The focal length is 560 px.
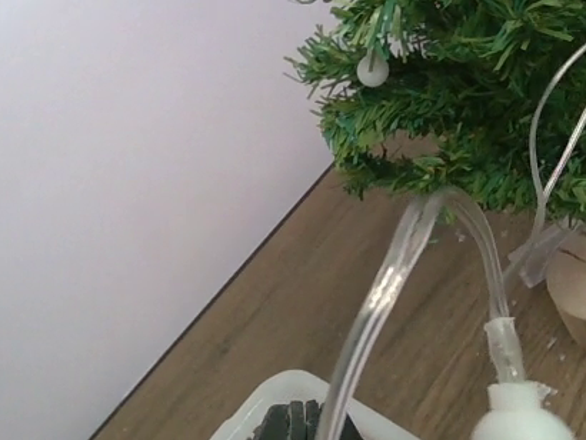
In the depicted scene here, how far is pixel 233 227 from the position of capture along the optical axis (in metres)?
0.80

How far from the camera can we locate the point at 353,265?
0.64 m

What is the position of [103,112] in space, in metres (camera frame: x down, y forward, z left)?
(-0.129, 0.677, 0.227)

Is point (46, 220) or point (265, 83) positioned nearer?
point (46, 220)

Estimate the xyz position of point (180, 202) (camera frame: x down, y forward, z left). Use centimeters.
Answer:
(-2.3, 74.9, 14.9)

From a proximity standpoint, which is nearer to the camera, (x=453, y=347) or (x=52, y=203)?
(x=453, y=347)

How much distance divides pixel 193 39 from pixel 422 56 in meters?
0.52

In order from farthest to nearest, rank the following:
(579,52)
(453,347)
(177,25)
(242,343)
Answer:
(177,25), (242,343), (453,347), (579,52)

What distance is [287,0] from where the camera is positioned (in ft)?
2.59

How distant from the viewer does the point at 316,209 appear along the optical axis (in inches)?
30.25

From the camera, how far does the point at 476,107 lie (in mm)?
265

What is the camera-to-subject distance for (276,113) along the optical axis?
2.656 ft

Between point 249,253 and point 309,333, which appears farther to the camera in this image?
point 249,253

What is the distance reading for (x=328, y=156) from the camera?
2.860 feet

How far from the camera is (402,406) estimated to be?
466 mm

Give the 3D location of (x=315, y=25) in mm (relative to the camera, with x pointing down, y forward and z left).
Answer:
(-284, 820, -33)

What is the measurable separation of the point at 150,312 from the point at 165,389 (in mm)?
115

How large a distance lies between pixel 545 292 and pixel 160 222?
47.7 centimetres

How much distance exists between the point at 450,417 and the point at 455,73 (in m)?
0.29

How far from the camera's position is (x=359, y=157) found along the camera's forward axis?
0.30m

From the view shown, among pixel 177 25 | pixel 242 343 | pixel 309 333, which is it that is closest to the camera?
pixel 309 333

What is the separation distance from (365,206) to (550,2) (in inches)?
19.96

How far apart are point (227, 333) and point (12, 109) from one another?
0.35 meters
